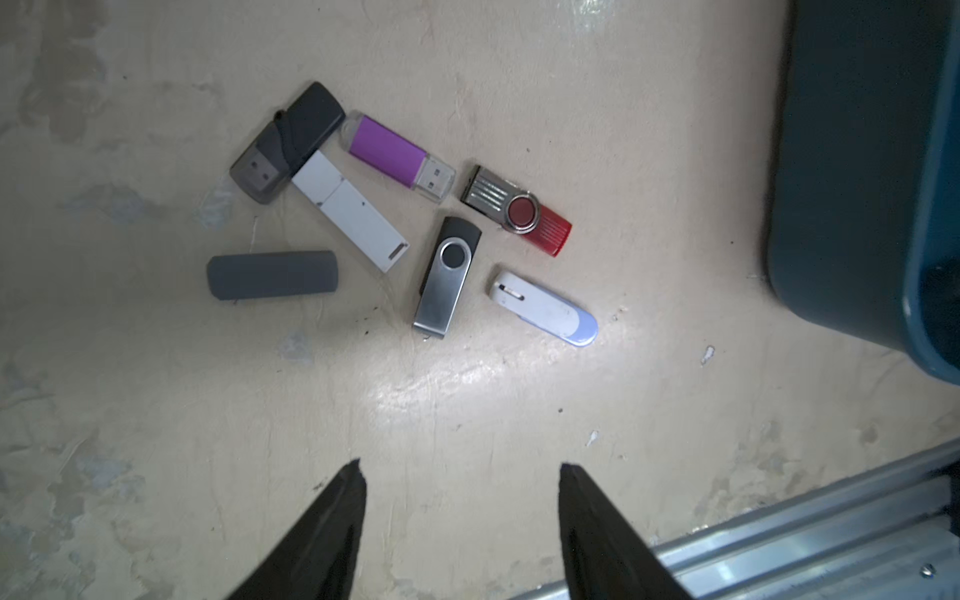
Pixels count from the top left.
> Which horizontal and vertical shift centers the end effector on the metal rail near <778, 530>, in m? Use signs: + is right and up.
+0.208, -0.146
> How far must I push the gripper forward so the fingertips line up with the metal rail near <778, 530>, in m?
0.070
